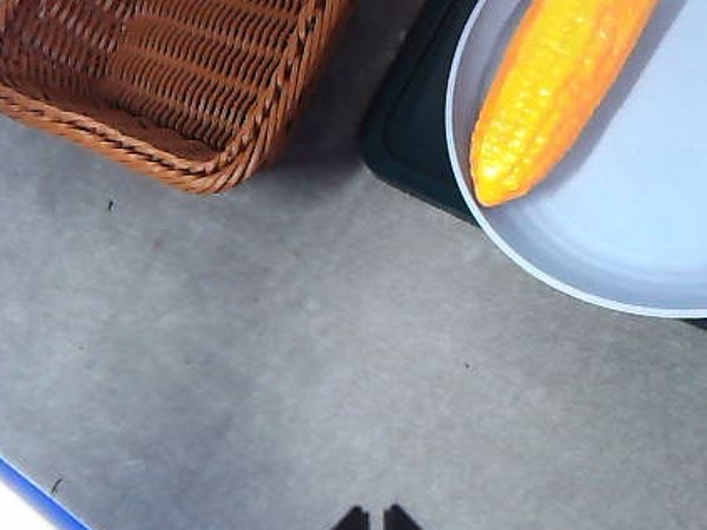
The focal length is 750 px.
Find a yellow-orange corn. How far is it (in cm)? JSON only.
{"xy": [580, 30], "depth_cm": 29.7}
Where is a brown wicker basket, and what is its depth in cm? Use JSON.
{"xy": [171, 61], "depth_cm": 41.7}
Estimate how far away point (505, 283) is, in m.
0.338
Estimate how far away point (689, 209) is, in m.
0.312
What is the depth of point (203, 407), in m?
0.379
